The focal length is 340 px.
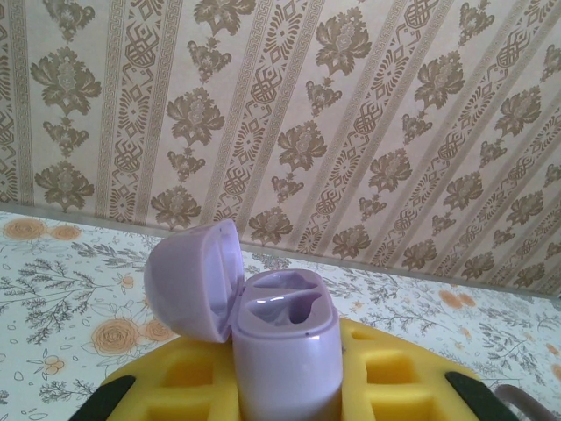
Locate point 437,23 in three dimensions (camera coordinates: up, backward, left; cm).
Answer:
(21.9, -39.5, -18.0)

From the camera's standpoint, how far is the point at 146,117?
0.41 metres

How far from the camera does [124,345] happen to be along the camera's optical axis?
31.8 cm

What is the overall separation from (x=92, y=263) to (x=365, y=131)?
1.226 ft

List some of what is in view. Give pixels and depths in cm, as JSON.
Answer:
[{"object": "charging case", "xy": [285, 346], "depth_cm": 5.7}]

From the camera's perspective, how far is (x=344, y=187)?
506 millimetres

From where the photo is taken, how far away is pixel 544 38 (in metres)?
0.42

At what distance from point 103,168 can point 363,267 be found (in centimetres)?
41.3

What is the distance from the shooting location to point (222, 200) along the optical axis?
0.49 meters

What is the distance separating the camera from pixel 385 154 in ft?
1.59

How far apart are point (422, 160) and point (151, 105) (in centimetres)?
37.8

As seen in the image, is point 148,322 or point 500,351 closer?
point 148,322

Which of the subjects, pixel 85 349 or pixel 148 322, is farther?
pixel 148 322

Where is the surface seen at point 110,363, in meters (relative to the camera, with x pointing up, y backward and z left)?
(-0.135, -0.300, 0.154)

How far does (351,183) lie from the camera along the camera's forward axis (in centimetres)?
50.4

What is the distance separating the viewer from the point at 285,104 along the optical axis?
424 mm

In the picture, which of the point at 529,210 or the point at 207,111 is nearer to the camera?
the point at 207,111
